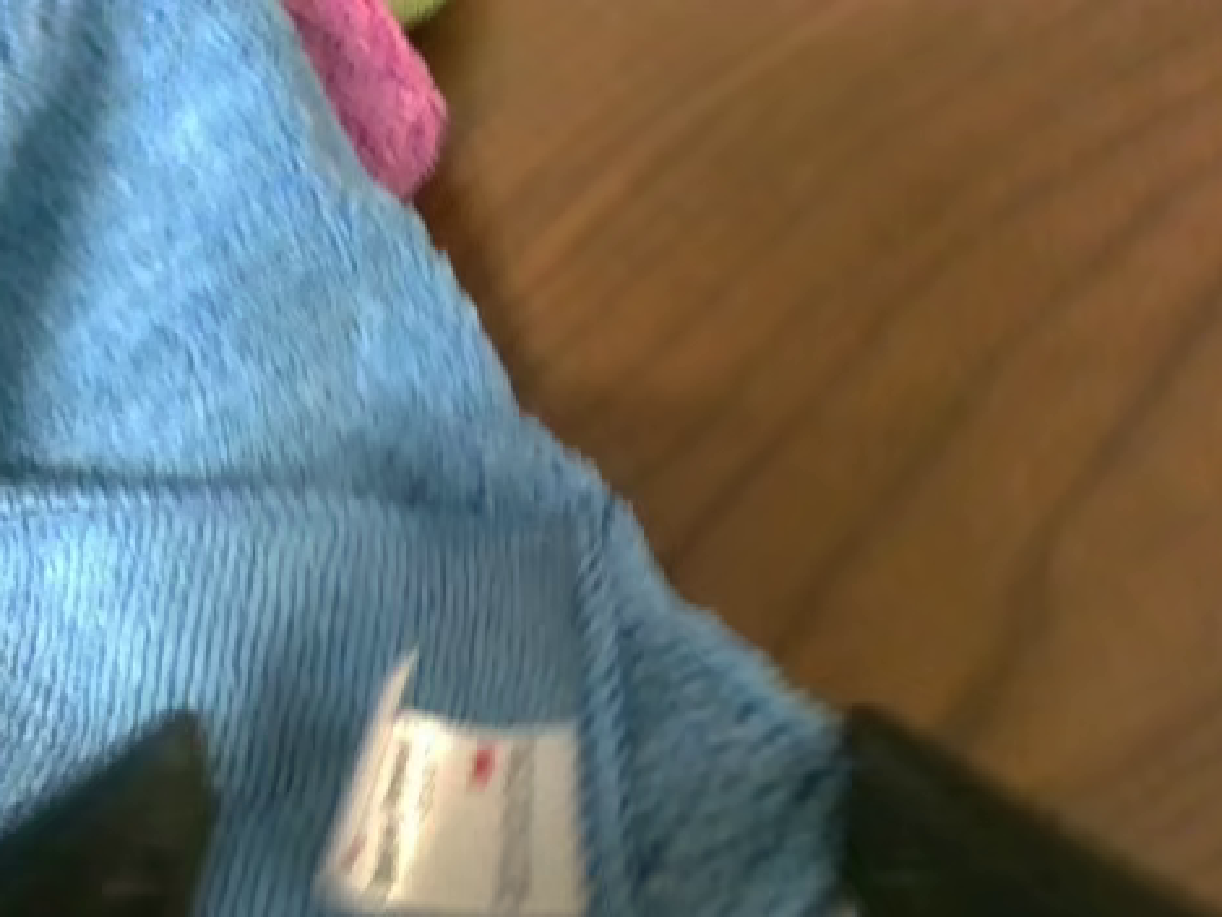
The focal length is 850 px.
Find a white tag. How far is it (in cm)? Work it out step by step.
Position in the image: (452, 850)
Opposite edges: (355, 775), (580, 850)
Apparent size = √((580 - 355)² + (850 - 775)²) = 237 px
True size ≈ 2.6 cm
Distance = focal length × true size / apparent size = 850 × 2.6 / 237 = 9.3 cm
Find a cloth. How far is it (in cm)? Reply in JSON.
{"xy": [128, 472], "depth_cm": 11.3}
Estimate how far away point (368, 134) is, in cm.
14.5
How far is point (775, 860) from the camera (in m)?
0.086
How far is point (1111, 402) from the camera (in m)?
0.118
